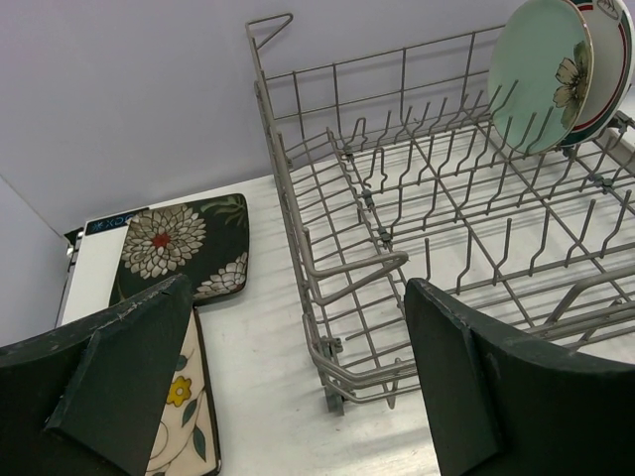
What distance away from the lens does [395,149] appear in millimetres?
658

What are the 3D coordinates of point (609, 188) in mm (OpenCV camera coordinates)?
(397, -70, 510)

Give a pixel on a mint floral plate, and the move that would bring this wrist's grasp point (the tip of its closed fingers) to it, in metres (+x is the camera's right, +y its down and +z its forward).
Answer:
[535,74], offset (0.314, -0.245, 0.378)

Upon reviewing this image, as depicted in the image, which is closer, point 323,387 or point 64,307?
point 323,387

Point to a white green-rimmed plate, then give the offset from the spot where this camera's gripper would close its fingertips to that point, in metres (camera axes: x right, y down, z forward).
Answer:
(611, 50), offset (0.367, -0.246, 0.313)

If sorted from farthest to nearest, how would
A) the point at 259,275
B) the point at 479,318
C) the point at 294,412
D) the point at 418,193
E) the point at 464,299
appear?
the point at 418,193, the point at 259,275, the point at 464,299, the point at 294,412, the point at 479,318

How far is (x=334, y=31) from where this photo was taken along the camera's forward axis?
0.541 m

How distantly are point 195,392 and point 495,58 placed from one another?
2.078ft

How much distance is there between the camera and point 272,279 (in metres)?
0.537

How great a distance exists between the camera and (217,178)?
670 millimetres

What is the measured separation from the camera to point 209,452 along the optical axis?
15.34 inches

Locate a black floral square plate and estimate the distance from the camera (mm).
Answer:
(180, 239), 597 mm

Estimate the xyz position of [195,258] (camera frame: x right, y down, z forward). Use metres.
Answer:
(-0.167, 0.024, 0.569)

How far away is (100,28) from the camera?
47.4 centimetres

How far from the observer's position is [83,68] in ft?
1.645

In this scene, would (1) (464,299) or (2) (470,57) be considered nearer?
(1) (464,299)

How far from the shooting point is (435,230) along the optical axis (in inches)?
21.15

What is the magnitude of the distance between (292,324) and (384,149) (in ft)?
1.114

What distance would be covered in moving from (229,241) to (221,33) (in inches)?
11.11

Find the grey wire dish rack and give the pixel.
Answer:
(446, 197)

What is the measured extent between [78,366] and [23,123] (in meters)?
0.600
